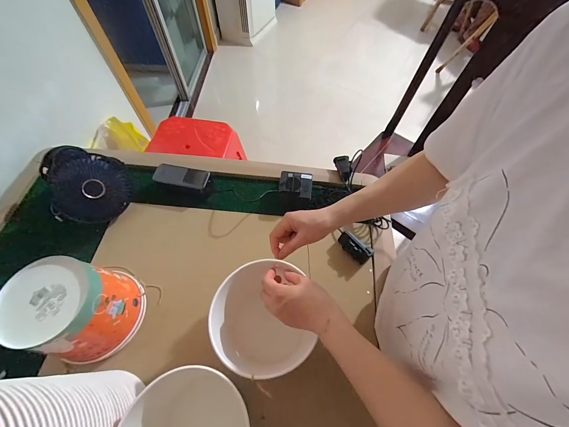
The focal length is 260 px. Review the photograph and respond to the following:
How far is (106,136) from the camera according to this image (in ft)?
3.385

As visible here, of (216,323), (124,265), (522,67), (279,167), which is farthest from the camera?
(279,167)

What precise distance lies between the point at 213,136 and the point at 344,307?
755mm

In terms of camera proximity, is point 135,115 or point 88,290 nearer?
point 88,290

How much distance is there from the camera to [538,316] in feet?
0.565

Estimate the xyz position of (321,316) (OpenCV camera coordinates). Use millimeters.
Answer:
(47, 130, 330)

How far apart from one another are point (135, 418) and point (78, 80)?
4.164 feet

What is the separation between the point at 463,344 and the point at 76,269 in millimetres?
514

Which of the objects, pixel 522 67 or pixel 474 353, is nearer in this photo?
pixel 474 353

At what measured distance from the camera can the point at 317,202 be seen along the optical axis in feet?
2.026

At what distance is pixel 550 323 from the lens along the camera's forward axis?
0.538 ft

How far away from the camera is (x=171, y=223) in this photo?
61.2 centimetres

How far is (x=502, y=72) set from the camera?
254mm

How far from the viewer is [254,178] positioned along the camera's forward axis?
2.198 ft

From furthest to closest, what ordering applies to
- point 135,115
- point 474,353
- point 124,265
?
point 135,115 → point 124,265 → point 474,353

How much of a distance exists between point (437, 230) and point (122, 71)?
142.4 centimetres

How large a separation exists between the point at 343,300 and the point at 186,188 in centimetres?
43.0

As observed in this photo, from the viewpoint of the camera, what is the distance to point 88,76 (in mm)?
1081

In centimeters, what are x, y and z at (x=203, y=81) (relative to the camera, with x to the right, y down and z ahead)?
(-71.9, -116.3, 231.0)

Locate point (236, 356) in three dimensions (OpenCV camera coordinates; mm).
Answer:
(-77, 232, 423)

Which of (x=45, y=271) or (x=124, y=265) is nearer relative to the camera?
(x=45, y=271)

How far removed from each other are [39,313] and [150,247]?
221 mm

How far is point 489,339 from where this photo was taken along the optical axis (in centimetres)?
20.0
